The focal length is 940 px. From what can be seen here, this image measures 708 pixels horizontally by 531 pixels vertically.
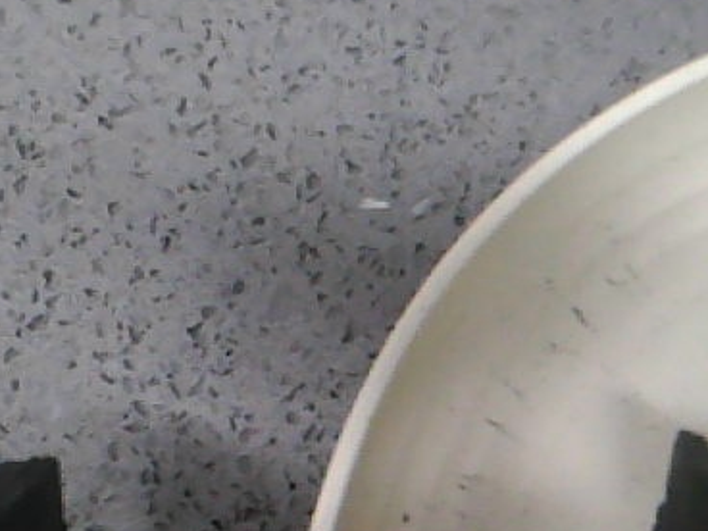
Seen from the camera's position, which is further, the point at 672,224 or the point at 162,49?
the point at 162,49

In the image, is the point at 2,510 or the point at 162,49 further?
the point at 162,49

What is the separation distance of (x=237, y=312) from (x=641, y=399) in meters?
0.068

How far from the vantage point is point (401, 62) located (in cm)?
16.9

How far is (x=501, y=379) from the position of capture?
5.98 inches

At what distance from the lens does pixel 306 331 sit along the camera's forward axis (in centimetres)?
15.8

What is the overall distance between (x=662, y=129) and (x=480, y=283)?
3.5 centimetres

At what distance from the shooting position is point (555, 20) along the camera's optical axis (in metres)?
0.169

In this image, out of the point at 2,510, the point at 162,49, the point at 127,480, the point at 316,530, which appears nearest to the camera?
the point at 2,510

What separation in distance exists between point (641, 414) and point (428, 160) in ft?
0.181

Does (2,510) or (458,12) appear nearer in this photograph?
(2,510)

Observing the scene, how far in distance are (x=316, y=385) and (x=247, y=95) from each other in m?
0.054

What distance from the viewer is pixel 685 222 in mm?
151

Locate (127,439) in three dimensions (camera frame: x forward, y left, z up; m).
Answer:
(0.155, 0.037, -0.029)

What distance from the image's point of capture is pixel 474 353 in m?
0.151

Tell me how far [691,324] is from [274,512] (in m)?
0.073

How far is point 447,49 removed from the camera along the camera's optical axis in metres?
0.169

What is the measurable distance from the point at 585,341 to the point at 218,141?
7.2 cm

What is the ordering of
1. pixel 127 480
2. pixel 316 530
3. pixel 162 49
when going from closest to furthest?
1. pixel 316 530
2. pixel 127 480
3. pixel 162 49

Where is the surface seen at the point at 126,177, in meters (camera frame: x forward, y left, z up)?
(0.168, 0.040, 0.015)

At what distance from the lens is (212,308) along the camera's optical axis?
0.160m

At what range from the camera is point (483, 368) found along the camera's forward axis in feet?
0.498

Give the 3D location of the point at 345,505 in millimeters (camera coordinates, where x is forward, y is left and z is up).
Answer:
(141, 1, -36)
